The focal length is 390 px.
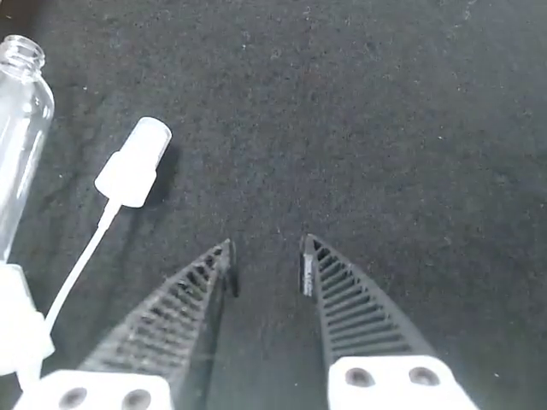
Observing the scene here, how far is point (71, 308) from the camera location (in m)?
0.169

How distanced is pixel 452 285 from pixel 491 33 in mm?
155

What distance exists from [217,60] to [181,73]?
0.021 m

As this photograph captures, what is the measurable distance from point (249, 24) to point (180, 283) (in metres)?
0.171

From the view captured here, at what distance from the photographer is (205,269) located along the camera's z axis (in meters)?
0.116

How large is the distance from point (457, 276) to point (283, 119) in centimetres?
11.5

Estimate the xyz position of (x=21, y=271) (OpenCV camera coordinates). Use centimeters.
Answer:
(-10.7, 3.1, 16.9)

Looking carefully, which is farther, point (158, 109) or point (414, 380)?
point (158, 109)

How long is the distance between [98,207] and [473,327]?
0.592 ft

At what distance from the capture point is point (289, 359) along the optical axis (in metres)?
0.166

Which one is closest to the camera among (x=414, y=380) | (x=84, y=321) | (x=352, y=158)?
(x=414, y=380)

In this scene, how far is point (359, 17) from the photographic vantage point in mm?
230

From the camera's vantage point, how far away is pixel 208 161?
195 millimetres

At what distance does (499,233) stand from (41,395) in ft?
0.639

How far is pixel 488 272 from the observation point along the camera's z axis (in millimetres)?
182

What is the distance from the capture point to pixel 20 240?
6.99 inches

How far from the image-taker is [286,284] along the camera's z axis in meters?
0.176

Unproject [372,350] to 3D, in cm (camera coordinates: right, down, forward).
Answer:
(2.3, 3.4, 8.7)

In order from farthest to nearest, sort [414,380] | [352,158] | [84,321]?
1. [352,158]
2. [84,321]
3. [414,380]

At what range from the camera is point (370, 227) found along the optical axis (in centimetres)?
18.7

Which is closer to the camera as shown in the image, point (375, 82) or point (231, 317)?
point (231, 317)

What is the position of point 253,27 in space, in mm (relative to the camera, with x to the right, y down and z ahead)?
(-9, -99, 224)
